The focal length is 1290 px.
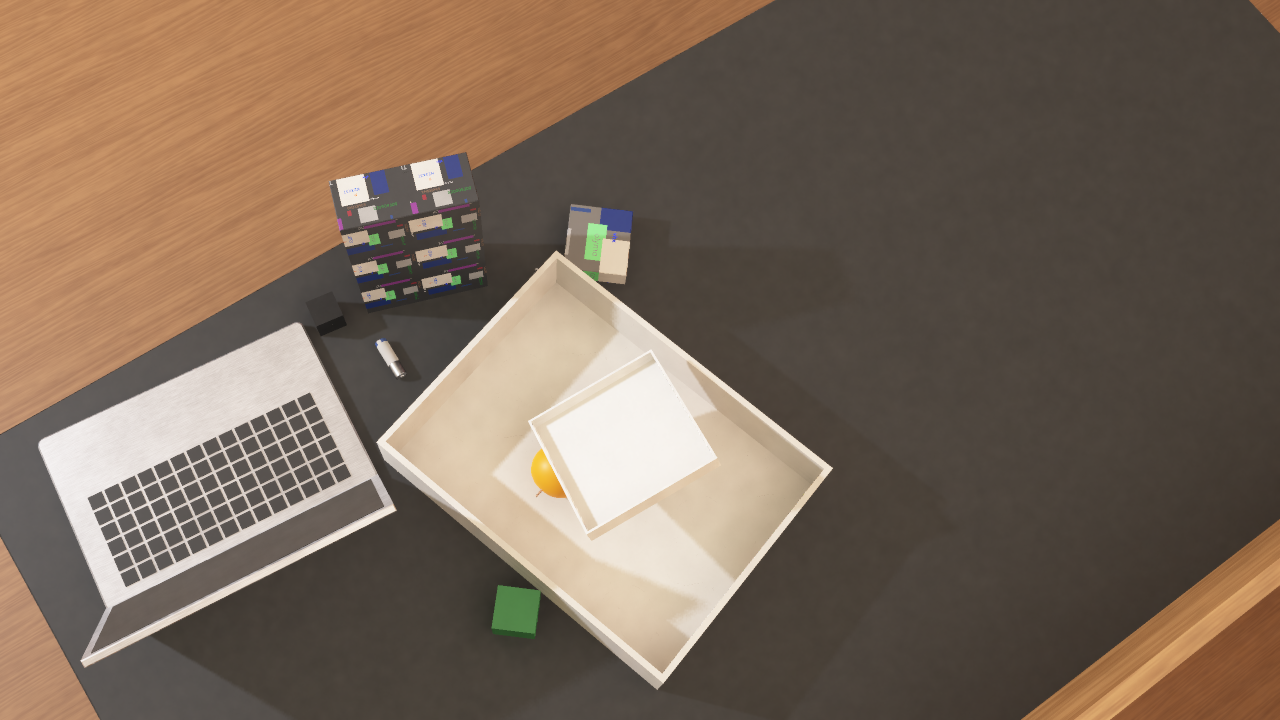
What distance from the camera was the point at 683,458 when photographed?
1.375 m

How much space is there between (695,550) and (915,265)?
1.494ft

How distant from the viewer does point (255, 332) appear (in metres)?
1.511

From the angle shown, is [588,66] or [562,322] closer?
[562,322]

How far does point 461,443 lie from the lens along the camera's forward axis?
1482mm

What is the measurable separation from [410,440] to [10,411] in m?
1.025

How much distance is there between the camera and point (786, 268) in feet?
5.207

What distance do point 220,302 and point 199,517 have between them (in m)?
0.888

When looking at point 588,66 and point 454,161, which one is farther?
point 588,66

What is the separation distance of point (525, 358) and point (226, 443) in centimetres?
35.0

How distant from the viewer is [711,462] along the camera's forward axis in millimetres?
1349

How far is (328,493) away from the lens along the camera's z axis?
1.442 m

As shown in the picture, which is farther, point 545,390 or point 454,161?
point 545,390

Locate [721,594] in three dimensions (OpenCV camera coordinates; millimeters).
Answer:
(91, 262, 1446)

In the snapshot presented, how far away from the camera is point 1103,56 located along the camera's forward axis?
1723 millimetres

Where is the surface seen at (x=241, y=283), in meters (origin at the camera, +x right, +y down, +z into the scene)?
(-0.692, -0.133, 2.247)

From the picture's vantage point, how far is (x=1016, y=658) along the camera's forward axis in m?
1.450
